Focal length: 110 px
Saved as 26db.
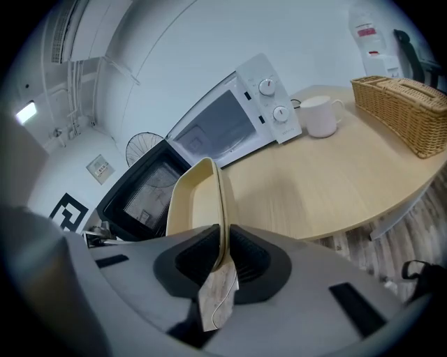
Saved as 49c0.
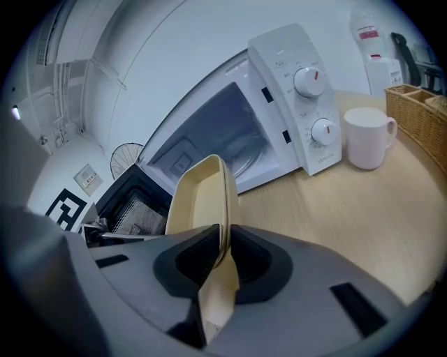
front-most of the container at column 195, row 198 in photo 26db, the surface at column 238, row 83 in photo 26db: container at column 195, row 198 in photo 26db
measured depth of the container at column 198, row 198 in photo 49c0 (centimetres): 20.2
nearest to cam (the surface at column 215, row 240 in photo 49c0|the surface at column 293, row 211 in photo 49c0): surface at column 215, row 240 in photo 49c0
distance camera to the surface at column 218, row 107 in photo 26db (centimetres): 29.3
